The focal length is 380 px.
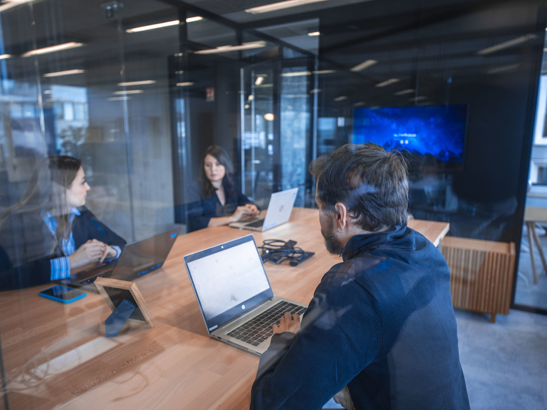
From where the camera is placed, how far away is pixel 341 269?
88 centimetres

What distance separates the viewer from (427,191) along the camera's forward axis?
344 centimetres

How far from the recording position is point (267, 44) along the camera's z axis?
416 cm

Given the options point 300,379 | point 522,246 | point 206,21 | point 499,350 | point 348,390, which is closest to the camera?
point 300,379

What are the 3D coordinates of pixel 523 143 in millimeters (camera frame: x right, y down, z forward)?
(1997, -490, 3063)

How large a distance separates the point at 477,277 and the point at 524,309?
54 cm

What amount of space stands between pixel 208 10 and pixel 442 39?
7.18 ft

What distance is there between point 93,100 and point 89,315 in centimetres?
243

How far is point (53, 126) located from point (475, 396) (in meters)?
3.36

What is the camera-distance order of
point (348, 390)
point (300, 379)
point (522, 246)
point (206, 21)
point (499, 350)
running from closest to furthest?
point (300, 379) < point (348, 390) < point (499, 350) < point (522, 246) < point (206, 21)

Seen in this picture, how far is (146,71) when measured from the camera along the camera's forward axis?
11.6 ft

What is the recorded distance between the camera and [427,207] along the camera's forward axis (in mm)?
3467

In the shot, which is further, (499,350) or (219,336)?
(499,350)

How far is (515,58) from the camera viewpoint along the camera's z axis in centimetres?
302

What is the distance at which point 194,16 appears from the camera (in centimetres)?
369

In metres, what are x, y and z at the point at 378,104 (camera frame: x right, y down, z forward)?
(1.01, -0.97, 3.66)

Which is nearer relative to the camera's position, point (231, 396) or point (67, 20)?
point (231, 396)

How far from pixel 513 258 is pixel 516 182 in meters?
0.62

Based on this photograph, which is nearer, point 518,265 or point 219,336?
point 219,336

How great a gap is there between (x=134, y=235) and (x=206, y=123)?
1.40 meters

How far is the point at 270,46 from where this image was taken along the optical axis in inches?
165

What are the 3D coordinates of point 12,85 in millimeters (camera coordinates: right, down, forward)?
(-1798, -824, 2564)

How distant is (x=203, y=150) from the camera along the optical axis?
4068mm
